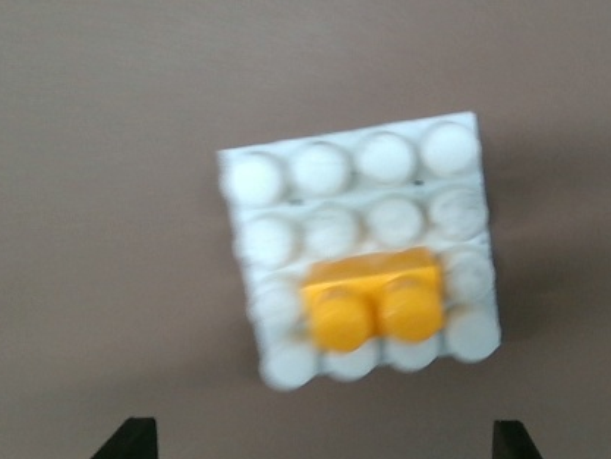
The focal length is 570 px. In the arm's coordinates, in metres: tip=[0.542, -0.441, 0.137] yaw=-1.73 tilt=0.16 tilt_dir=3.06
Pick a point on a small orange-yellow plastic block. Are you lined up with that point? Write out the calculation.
Small orange-yellow plastic block: pixel (361, 298)
Spot straight below the gripper: (337, 313)
Offset right in the image ≈ 0.011 m
Offset up in the image ≈ 0.004 m
Image right, in the arm's axes = (cos(yaw), sin(yaw)) = (cos(-1.73), sin(-1.73)) = (-0.159, -0.987)
Image up, in the arm's axes = (-sin(yaw), cos(yaw)) = (0.987, -0.159)
Move = offset right × image right + offset up × image up = 0.011 × (-0.159, -0.987) + 0.004 × (0.987, -0.159) = (0.002, -0.011) m
Target = tip + move = (0.542, -0.441) + (0.002, -0.011) = (0.544, -0.452) m
Length of the move = √(0.002² + (-0.011)²) = 0.011 m
Lined up (within 0.02 m)? 0.011 < 0.02, so yes
